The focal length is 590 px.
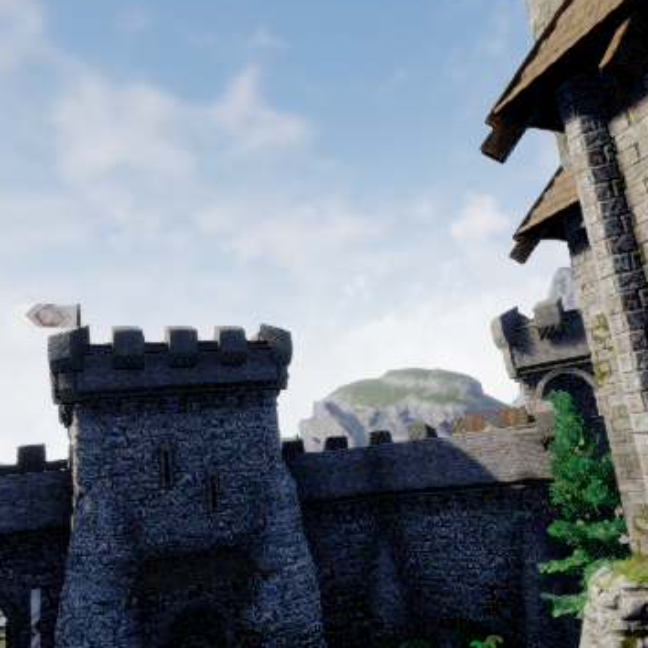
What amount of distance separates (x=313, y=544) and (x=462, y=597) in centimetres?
820

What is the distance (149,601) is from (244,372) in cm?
1133

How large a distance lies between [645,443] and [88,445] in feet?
85.7

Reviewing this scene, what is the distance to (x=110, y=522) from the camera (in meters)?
26.2

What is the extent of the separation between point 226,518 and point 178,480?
118 inches

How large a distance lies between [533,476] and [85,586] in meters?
20.8

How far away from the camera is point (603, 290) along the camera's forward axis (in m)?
5.71

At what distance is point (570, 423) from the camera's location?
2334 cm

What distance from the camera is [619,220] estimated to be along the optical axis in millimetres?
5620

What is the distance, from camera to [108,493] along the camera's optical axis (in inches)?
1054

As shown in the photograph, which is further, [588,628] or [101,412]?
[101,412]

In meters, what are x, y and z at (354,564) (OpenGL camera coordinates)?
(1.70, -13.27, -32.14)

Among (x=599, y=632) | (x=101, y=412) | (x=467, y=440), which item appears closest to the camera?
(x=599, y=632)

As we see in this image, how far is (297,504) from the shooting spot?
98.9ft

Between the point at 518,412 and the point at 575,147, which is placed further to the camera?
the point at 518,412

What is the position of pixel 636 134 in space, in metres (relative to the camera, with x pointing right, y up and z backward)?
(2.99, 1.81, -5.55)

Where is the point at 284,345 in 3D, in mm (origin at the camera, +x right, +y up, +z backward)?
(-2057, -1147, -31246)

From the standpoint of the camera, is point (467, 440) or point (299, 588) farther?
point (467, 440)

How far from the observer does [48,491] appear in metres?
28.4

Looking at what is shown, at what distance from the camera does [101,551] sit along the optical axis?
84.1 feet

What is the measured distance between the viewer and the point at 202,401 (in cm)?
2949

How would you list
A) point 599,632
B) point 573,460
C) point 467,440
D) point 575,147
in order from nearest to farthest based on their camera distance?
point 575,147 < point 599,632 < point 573,460 < point 467,440

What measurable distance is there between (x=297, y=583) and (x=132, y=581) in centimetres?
757
